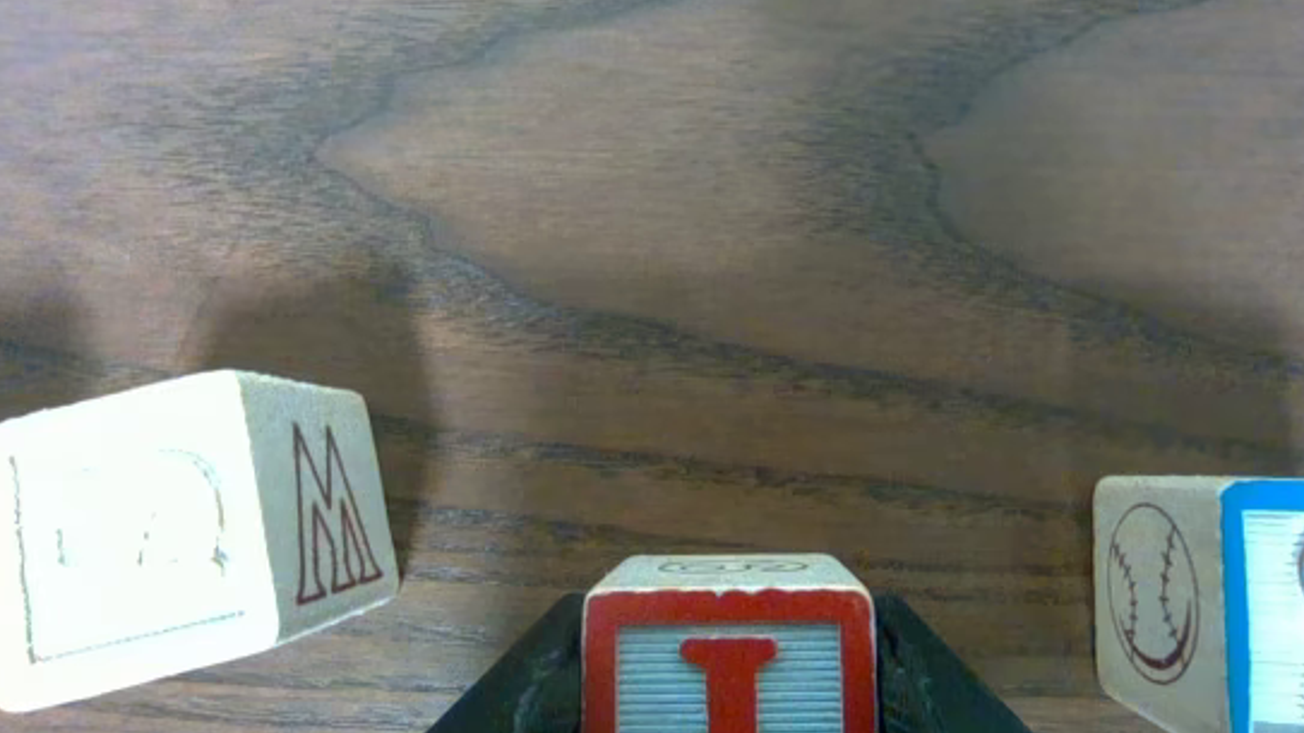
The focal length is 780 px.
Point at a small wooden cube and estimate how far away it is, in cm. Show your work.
Pixel: (178, 498)
Edges: (140, 390), (206, 664)
Apparent size = √((206 - 140)² + (664 - 390)²) = 282 px
True size ≈ 2.9 cm
Depth = focal length × true size / apparent size = 780 × 2.9 / 282 = 8.0 cm
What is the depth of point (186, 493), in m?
0.081
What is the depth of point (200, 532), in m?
0.080
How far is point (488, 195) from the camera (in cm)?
11.6
